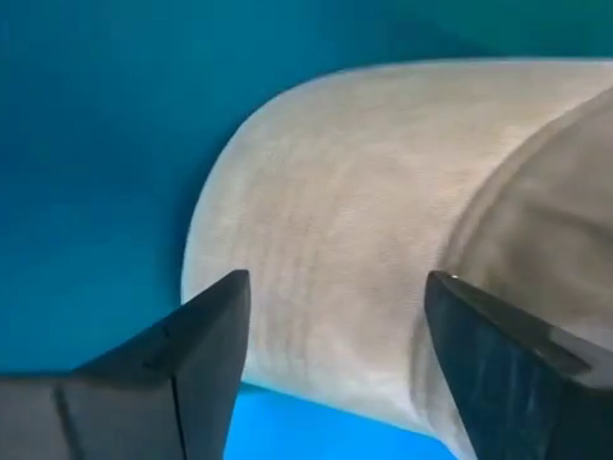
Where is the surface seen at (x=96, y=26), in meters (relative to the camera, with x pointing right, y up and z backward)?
(-0.060, 0.058, -0.115)

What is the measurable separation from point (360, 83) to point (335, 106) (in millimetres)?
13

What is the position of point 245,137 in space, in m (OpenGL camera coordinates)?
(-0.021, 0.031, -0.139)

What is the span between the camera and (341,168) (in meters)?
0.124

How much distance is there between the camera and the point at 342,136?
128 mm

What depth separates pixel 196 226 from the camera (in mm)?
138

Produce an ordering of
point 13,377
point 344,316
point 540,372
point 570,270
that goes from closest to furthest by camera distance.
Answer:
1. point 13,377
2. point 540,372
3. point 570,270
4. point 344,316

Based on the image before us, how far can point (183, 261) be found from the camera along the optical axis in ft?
0.490

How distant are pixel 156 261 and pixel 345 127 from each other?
0.262 ft

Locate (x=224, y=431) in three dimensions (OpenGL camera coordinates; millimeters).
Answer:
(-18, -43, -88)

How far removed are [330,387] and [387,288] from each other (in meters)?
0.038

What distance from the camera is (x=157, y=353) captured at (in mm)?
61

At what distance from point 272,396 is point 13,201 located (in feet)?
0.403

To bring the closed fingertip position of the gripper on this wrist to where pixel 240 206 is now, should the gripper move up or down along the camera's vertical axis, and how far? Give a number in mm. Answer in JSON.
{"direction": "up", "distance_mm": 26}

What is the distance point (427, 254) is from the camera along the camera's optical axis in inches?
4.39

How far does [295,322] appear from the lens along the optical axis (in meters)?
0.125

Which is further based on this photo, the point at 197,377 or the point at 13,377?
the point at 197,377

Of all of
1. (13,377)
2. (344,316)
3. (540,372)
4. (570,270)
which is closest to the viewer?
(13,377)

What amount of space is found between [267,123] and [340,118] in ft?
0.082

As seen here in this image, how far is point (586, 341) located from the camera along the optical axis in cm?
6.9

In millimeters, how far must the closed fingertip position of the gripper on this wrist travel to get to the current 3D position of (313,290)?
13

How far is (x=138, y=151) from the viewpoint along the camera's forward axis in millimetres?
131

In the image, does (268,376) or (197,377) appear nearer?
(197,377)

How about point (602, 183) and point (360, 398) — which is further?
point (360, 398)

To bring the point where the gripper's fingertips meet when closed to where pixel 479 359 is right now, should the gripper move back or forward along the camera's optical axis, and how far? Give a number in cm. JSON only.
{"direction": "back", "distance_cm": 2.9}

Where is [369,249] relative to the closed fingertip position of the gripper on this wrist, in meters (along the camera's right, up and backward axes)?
(0.010, 0.013, -0.007)

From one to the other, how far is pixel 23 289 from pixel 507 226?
0.142m
